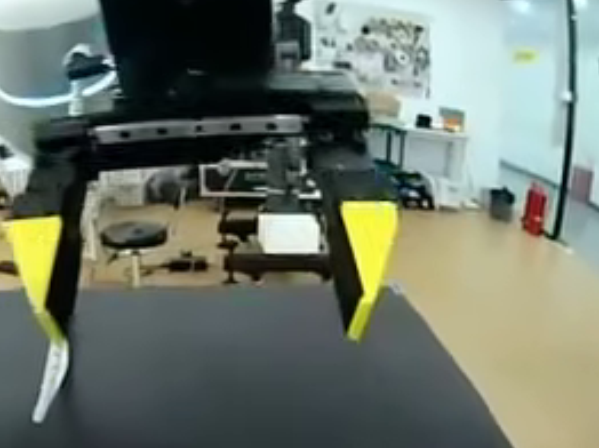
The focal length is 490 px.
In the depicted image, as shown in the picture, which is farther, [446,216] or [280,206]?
[446,216]

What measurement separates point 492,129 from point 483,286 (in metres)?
2.529

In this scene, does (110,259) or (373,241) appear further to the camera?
(110,259)

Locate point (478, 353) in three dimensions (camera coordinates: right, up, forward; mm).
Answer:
(832, -521, 2025)

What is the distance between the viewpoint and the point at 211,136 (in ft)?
0.643

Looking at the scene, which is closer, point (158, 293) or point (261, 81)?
point (261, 81)

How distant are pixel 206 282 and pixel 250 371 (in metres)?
2.116

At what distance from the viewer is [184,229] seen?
324.8 centimetres

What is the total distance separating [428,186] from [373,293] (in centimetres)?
439.0

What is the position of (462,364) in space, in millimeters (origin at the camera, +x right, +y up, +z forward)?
(716, -544, 1914)

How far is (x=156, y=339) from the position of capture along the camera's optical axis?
1.687 feet

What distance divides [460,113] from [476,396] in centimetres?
452.8

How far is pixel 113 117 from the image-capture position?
0.185 metres

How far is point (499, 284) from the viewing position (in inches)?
110.49

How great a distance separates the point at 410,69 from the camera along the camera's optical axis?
14.298ft

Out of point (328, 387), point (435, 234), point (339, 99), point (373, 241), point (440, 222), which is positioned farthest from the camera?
point (440, 222)

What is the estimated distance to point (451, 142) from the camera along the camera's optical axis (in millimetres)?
4612

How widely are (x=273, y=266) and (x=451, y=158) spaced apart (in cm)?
288.2

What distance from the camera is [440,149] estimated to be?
15.123 ft

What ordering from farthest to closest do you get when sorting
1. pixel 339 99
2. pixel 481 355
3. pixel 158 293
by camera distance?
pixel 481 355 → pixel 158 293 → pixel 339 99

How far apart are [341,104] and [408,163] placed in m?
4.535

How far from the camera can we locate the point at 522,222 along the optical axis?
4235mm

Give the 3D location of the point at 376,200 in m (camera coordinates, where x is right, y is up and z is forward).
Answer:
(0.025, 0.008, 0.155)
